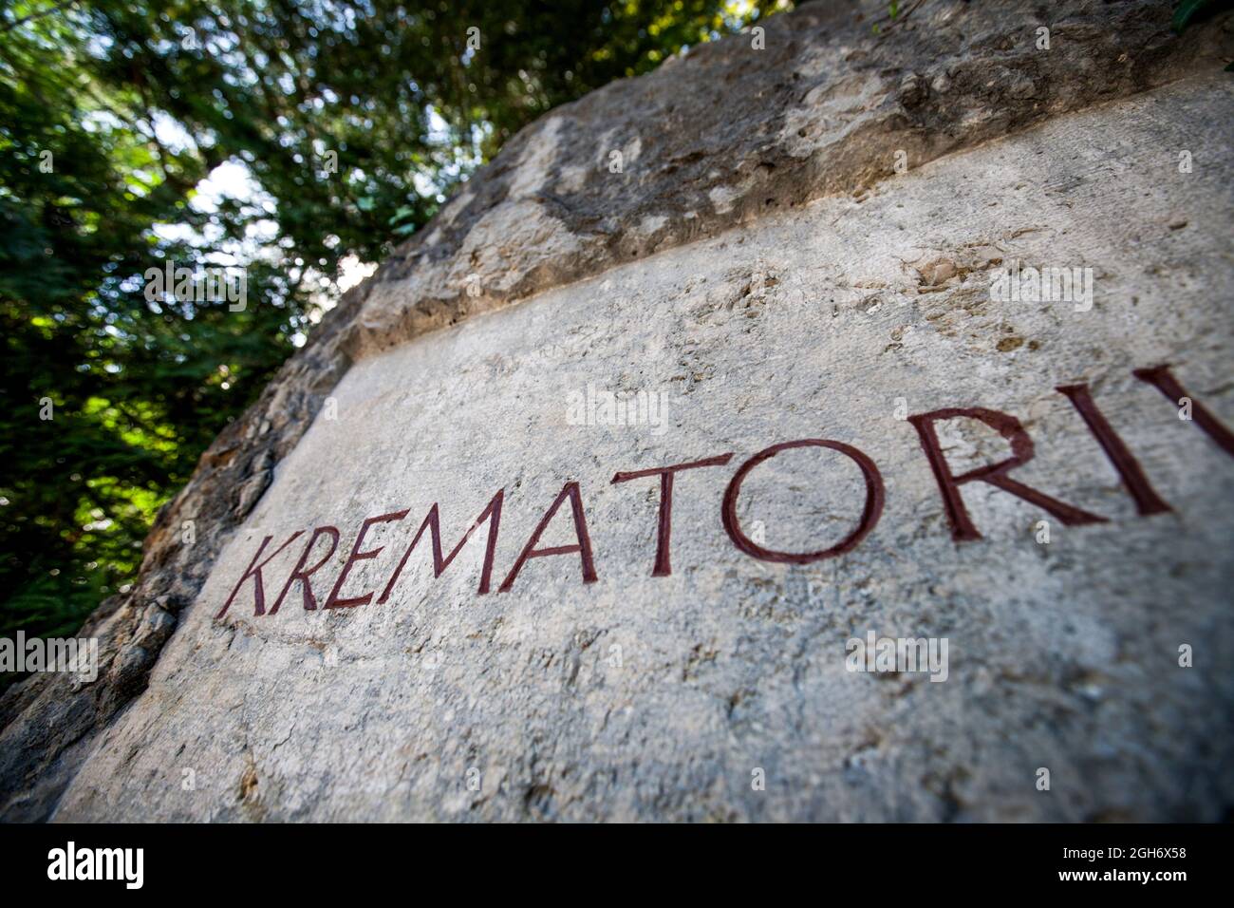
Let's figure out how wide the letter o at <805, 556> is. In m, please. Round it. I'd say 0.09 meters.
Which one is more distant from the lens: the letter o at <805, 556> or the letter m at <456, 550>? The letter m is further away.
